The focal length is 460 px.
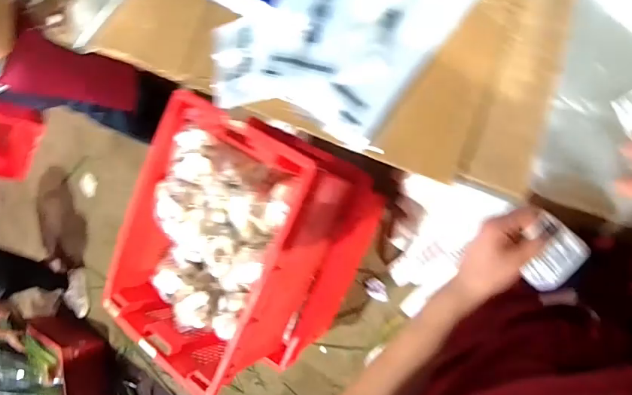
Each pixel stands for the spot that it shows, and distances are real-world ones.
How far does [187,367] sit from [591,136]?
0.995m

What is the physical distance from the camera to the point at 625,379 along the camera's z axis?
0.790 ft

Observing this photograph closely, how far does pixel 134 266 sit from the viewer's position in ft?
3.950

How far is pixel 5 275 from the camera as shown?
1845 millimetres

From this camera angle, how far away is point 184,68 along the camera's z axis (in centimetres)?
79.1

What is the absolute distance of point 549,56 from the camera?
1.662 ft

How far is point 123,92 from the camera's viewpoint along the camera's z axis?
1420 millimetres

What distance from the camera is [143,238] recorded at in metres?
1.179

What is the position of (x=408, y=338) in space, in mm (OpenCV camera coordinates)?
(83, 134, 418)

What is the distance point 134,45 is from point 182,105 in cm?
26.2

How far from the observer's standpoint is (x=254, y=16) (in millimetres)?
707

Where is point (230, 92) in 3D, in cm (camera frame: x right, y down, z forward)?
(-13.9, -16.4, 71.7)

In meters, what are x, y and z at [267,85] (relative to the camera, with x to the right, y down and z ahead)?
(-0.075, -0.165, 0.679)

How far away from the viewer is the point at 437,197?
123.7 cm
